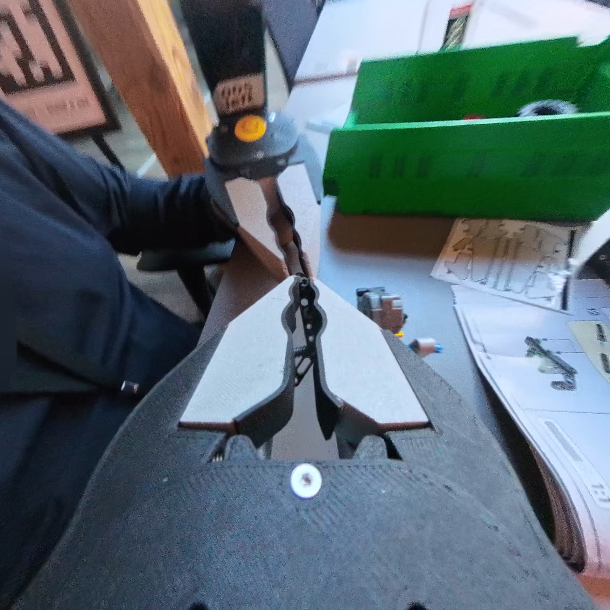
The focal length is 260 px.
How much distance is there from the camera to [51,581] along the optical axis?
0.134 feet

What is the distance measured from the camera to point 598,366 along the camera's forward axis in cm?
18.2

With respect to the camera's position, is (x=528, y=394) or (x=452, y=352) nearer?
(x=528, y=394)

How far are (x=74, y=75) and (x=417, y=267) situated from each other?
0.76 m

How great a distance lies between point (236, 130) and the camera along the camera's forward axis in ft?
0.69

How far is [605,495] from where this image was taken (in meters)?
0.12

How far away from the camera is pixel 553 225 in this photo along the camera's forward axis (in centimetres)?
26.7

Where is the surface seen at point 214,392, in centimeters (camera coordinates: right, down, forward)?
(-2.5, 2.5, 7.1)

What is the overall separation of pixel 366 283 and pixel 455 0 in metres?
0.39

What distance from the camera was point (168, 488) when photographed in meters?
0.05

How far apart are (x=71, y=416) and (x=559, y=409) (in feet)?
1.20

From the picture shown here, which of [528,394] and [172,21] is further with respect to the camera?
[172,21]

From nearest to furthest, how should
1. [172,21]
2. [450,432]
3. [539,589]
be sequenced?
[539,589] → [450,432] → [172,21]

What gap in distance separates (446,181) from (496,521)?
0.29 m

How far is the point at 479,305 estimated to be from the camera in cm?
22.7

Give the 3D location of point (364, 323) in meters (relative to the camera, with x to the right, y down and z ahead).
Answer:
(0.023, 0.007, 0.099)

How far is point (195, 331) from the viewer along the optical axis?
40.4 centimetres
